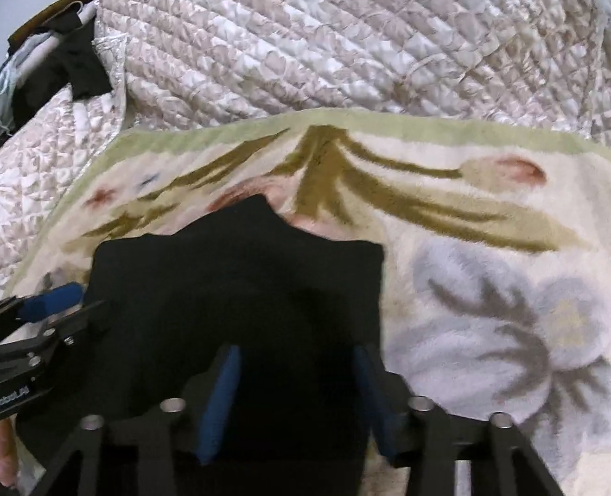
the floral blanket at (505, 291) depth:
6 in
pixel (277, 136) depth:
12 in
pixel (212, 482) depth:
3 in
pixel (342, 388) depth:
5 in
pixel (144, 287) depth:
6 in
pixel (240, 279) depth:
6 in
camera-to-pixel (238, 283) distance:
6 in
